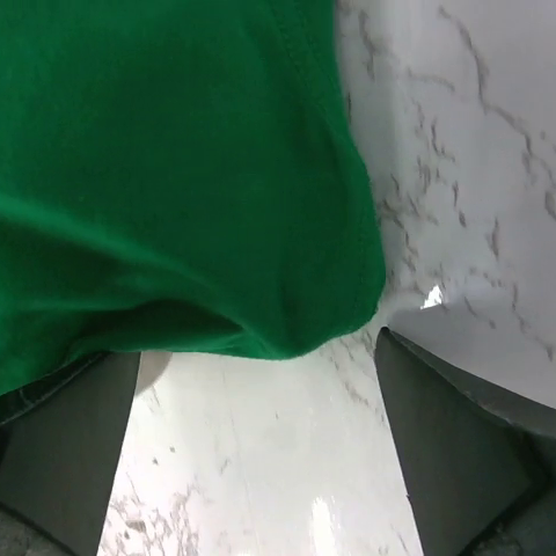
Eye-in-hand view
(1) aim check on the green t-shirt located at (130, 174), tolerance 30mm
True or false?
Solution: False
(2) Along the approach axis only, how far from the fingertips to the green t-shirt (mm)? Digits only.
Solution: 11
